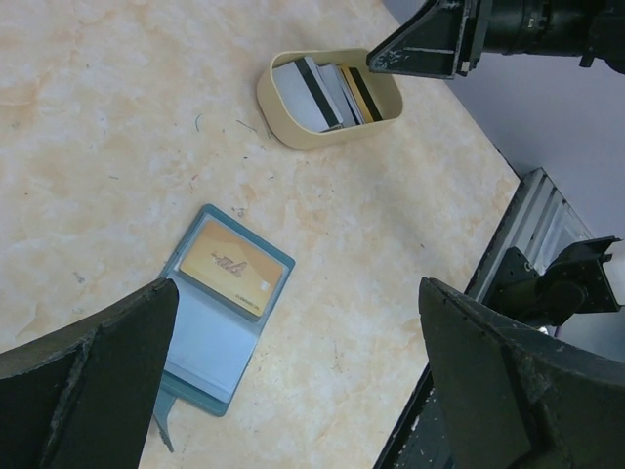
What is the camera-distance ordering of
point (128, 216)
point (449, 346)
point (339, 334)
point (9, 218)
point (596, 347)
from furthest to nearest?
1. point (596, 347)
2. point (339, 334)
3. point (128, 216)
4. point (9, 218)
5. point (449, 346)

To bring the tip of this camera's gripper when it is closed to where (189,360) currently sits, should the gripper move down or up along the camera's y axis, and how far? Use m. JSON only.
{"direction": "down", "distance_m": 0.081}

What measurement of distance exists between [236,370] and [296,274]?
4.53 inches

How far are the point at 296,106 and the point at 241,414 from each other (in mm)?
310

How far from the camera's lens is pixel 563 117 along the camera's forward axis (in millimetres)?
697

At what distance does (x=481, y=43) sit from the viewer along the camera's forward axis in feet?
1.27

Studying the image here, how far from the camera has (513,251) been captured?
624mm

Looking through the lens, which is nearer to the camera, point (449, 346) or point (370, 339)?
point (449, 346)

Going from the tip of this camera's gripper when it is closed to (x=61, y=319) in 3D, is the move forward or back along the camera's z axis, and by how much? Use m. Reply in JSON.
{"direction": "forward", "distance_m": 0.154}

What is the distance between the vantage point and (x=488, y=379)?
0.10 m

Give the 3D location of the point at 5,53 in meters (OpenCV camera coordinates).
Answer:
(-0.257, -0.151, 0.338)

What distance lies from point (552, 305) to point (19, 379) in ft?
1.74

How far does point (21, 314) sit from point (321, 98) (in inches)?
13.63

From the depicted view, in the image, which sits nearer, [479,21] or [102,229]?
[102,229]

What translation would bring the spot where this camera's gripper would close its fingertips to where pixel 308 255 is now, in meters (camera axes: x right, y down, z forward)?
(0.001, 0.003, 0.292)

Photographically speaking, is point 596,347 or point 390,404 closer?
point 390,404

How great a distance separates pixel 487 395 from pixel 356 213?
15.94 inches

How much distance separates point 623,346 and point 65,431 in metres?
0.87

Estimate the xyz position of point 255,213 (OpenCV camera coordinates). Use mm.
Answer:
(-58, -21, 422)

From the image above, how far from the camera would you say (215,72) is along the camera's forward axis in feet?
1.47

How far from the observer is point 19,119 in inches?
12.92

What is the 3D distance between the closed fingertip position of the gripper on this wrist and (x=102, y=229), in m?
0.25

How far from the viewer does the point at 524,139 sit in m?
0.75

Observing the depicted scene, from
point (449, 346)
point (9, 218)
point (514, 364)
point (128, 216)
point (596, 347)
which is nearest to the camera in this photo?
point (514, 364)

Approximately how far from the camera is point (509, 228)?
65.6 cm

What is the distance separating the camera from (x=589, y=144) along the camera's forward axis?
69.9 centimetres

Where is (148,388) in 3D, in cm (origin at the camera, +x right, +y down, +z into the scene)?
(-4.7, 4.5, 12.0)
